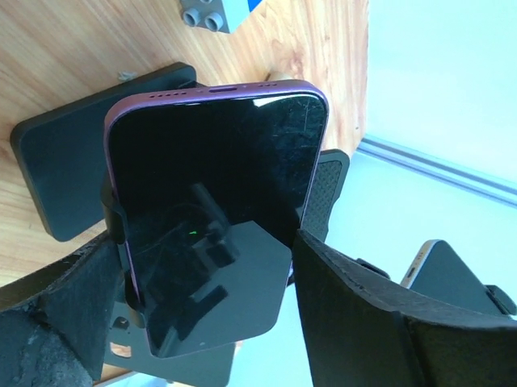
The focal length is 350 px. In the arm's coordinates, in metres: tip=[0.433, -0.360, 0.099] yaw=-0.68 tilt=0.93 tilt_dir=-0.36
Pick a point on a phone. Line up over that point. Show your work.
Phone: pixel (212, 148)
Where the gripper would land: (207, 237)
Gap right in the image ≈ -0.011 m
Gap up in the image ≈ 0.052 m
Image right, in the arm's axes = (cos(yaw), sin(yaw)) = (cos(-0.68), sin(-0.68)) = (0.778, -0.629)
Image up, in the arm's axes = (-sin(yaw), cos(yaw)) = (0.629, 0.778)
Move = gap right × image right + gap up × image up = -0.011 × (0.778, -0.629) + 0.052 × (0.629, 0.778) = (0.024, 0.047) m
Goal = tip + move = (0.433, -0.360) + (0.024, 0.047) = (0.457, -0.313) m
Distance to move = √(0.024² + 0.047²) = 0.053 m
Lined up already (within 0.02 m)? 0.053 ≥ 0.02, so no
